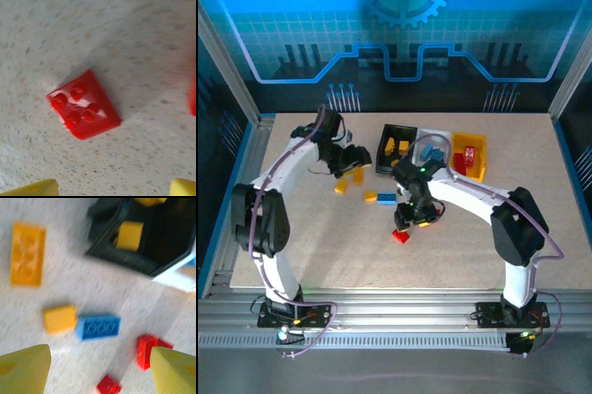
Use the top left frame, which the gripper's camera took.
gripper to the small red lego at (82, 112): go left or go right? left
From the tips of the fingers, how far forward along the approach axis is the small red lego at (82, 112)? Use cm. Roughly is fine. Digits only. 5
